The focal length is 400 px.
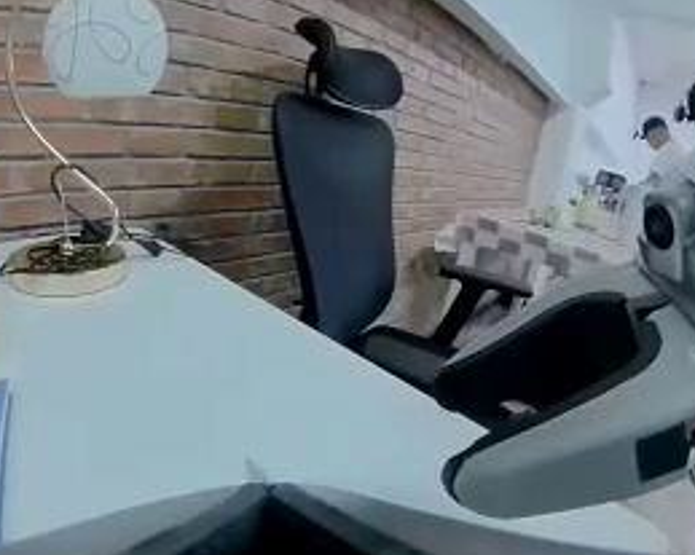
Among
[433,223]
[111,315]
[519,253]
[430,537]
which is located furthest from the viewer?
[433,223]

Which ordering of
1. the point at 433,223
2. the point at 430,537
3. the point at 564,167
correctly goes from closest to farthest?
the point at 430,537 < the point at 433,223 < the point at 564,167

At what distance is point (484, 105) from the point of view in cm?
177.5

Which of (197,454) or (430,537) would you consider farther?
(197,454)

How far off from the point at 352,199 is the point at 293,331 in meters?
0.505

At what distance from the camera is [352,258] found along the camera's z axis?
2.839ft

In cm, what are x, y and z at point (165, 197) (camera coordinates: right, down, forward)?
(-35.8, -16.4, 73.8)

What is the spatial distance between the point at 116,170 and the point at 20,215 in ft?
0.626

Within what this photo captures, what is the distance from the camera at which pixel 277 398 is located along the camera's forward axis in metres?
0.305

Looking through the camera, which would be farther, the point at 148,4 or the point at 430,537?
the point at 148,4

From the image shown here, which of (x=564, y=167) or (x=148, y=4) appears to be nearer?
(x=148, y=4)

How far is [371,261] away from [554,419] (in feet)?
2.727

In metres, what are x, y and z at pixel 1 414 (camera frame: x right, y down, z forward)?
(-0.219, 0.089, 0.193)

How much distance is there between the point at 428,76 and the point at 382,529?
4.904ft

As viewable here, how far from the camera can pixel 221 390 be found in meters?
0.299

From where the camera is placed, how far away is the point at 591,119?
107.77 inches

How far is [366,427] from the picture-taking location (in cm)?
29.3

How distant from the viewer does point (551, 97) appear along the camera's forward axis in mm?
2429

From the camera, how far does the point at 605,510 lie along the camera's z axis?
244 millimetres

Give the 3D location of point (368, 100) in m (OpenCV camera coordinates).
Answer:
(0.055, -0.394, 0.868)

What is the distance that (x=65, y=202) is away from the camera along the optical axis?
587 millimetres

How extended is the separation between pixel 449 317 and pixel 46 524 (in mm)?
1090

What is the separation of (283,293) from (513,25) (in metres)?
1.410
